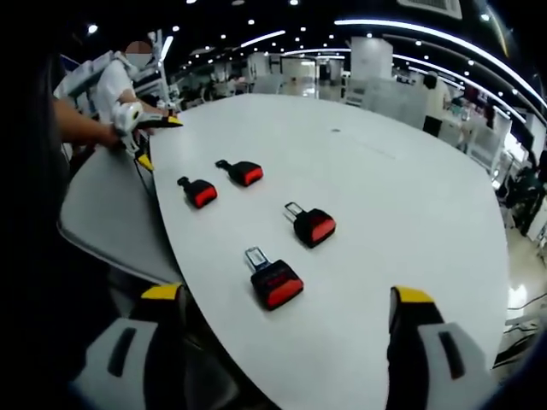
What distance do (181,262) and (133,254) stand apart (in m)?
0.08

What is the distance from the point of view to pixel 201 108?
127.8 cm

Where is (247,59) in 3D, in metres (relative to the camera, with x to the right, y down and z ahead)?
(-1.059, -5.002, 4.394)

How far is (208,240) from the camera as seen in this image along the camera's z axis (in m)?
0.27

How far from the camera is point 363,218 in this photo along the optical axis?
0.936 ft

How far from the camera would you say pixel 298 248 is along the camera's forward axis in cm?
25.2

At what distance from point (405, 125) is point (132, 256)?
1.22m

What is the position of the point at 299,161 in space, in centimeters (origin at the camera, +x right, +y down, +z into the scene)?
(5.0, -12.1, 43.5)

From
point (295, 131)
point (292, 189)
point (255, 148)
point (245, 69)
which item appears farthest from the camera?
point (245, 69)

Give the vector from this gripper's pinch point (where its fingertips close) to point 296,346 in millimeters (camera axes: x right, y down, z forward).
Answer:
(14, 86, 29)

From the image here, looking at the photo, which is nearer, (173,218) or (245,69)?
(173,218)

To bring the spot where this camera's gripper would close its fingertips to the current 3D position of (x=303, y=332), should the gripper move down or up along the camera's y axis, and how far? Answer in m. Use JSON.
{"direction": "down", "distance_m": 0.074}

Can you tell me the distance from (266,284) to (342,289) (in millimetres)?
95

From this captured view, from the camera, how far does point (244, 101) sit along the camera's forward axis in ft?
4.18

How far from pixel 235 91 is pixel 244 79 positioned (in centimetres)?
54.8

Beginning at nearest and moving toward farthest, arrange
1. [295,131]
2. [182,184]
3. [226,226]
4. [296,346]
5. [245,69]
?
1. [296,346]
2. [226,226]
3. [182,184]
4. [295,131]
5. [245,69]

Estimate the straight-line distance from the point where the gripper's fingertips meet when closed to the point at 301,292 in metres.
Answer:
0.09

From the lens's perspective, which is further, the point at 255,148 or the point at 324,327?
the point at 255,148

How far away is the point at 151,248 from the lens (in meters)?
0.24

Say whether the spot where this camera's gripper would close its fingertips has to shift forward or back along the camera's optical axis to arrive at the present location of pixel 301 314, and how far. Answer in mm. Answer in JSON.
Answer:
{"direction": "forward", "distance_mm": 57}

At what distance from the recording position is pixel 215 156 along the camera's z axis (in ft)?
1.60

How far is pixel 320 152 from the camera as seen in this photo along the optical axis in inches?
18.36

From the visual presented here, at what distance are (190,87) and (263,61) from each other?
2.53 meters

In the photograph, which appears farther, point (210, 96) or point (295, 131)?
point (210, 96)

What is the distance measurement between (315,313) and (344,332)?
0.142 feet

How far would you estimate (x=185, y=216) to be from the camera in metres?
0.31

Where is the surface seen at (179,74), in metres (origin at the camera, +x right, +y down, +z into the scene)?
(-3.024, -4.118, 3.716)
